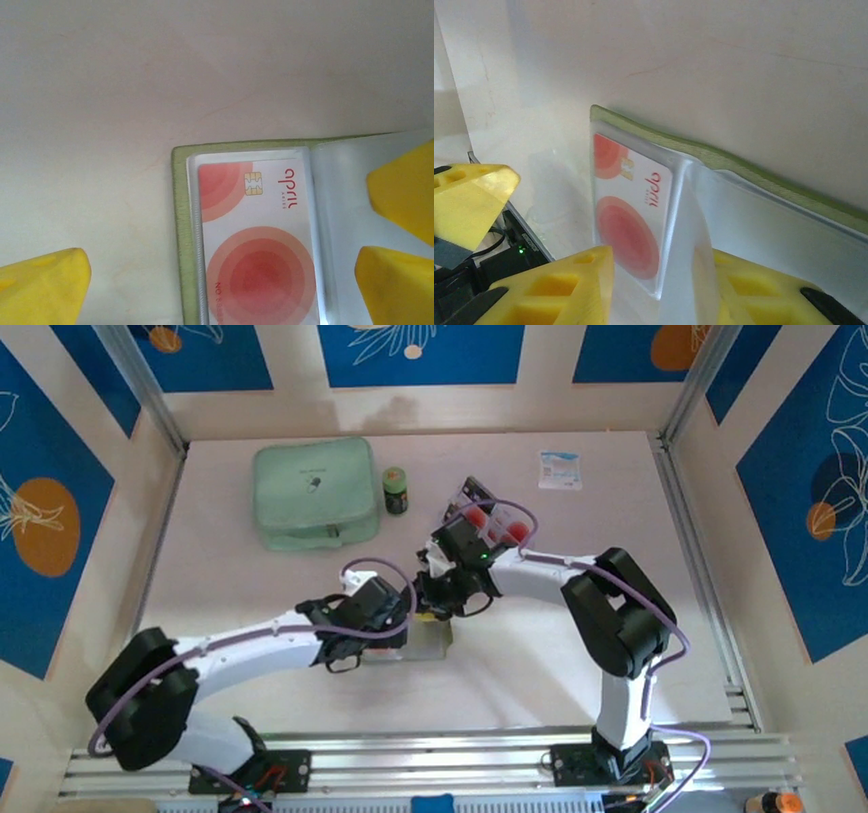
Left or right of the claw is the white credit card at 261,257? right
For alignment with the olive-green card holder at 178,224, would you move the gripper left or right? left
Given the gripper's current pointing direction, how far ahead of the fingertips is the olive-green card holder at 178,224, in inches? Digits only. 1.8
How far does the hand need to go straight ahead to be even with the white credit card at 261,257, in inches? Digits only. 1.3
